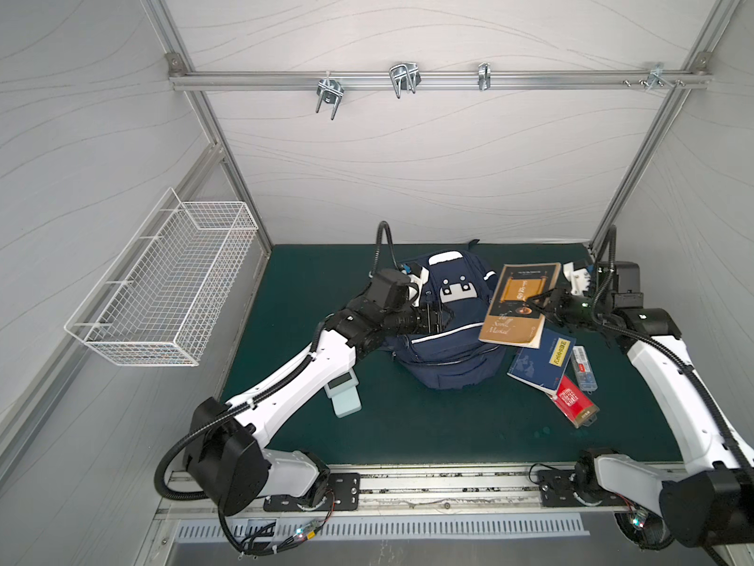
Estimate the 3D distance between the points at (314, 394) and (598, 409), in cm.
72.2
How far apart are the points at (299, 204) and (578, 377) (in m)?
0.984
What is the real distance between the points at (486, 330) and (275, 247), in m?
0.840
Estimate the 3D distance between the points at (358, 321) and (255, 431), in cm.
21.3
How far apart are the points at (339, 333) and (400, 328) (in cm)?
13.9
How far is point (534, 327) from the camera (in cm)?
71.9
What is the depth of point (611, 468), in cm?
61.5
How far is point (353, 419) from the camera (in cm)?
85.7
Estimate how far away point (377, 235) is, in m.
0.599
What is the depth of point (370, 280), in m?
0.599
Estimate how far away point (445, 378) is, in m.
0.874
